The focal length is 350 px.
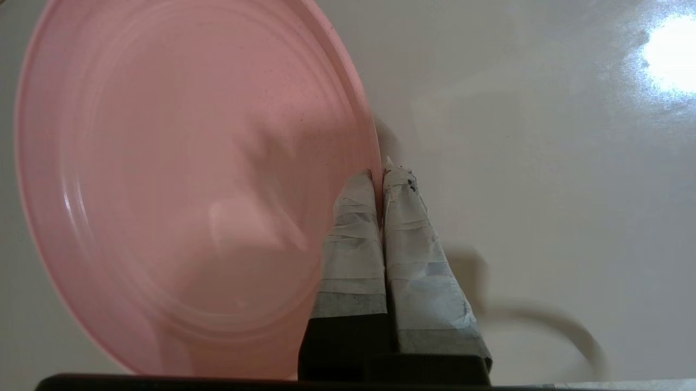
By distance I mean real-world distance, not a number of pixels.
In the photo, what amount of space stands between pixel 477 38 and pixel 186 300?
193 mm

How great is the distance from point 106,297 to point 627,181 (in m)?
0.252

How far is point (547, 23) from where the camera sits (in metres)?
0.126

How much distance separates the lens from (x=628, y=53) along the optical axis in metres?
0.121

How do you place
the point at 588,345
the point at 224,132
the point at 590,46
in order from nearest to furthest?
the point at 590,46 < the point at 588,345 < the point at 224,132

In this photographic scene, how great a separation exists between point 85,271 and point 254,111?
0.131 metres

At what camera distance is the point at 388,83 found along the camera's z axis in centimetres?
14.4

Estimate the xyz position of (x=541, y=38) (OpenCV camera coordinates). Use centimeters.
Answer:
(7.0, -5.8, 12.7)

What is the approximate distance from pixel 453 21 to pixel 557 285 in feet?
0.372

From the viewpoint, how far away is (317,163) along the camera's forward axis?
0.539ft

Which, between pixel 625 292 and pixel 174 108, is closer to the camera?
pixel 625 292

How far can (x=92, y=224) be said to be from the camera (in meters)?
0.195

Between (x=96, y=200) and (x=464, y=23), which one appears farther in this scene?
(x=96, y=200)

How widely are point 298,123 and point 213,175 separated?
60 millimetres

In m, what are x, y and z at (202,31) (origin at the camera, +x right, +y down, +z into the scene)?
(-0.070, -0.078, 0.163)

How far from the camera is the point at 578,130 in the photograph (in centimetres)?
12.9

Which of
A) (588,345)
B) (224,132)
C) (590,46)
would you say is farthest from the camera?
(224,132)

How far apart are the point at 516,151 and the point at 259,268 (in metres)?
0.137

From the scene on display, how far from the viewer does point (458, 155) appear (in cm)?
14.7

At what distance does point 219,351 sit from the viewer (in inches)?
7.40

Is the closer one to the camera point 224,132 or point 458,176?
point 458,176

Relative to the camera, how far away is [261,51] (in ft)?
0.520

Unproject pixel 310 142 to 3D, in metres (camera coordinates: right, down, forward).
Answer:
(-0.018, -0.026, 0.163)
